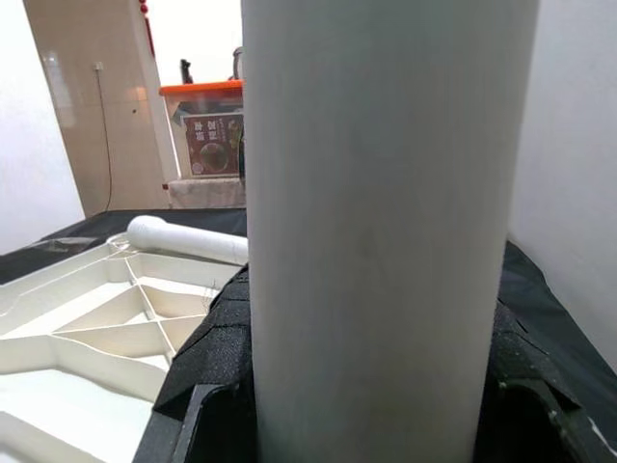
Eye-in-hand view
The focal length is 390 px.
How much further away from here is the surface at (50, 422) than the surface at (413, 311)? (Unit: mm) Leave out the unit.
184
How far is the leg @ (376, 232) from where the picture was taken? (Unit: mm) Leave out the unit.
53
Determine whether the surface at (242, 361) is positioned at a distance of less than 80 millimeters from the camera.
yes
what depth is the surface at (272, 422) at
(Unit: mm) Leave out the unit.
59
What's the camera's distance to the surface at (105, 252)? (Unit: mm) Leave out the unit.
489
